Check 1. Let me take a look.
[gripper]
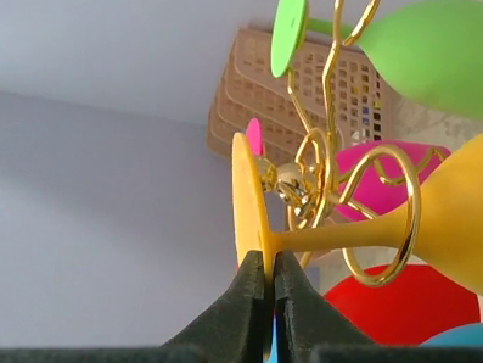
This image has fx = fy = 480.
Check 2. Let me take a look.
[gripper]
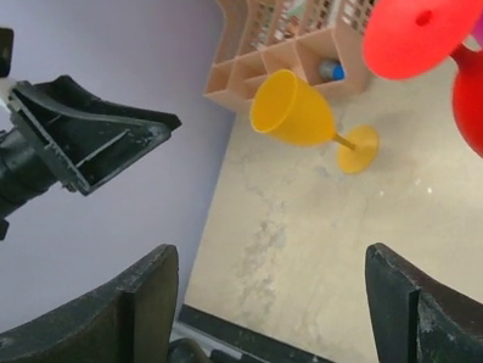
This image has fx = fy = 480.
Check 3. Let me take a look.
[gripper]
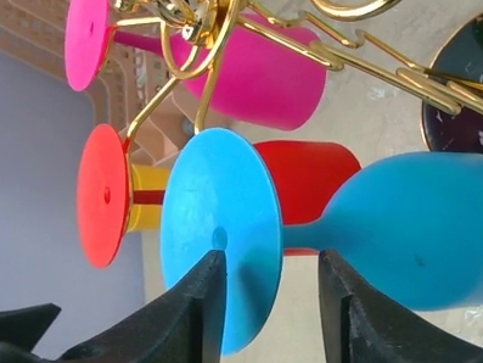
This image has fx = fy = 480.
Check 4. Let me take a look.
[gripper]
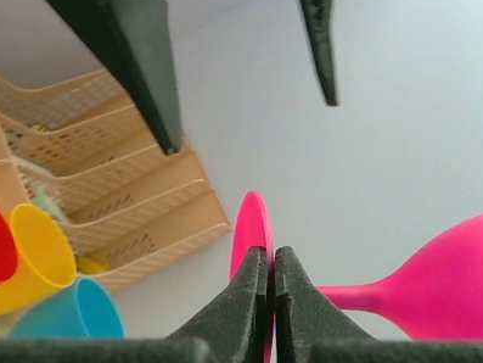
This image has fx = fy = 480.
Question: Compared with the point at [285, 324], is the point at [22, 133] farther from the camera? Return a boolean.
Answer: True

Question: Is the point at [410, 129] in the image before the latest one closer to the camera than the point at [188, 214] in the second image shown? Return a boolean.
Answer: True

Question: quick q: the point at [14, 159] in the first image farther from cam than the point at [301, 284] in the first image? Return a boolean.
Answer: True

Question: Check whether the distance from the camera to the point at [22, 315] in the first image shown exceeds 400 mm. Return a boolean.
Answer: True

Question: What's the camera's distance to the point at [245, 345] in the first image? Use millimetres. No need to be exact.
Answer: 75 mm

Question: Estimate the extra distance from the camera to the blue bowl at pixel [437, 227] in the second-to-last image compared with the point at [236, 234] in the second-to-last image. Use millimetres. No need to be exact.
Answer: 39 mm

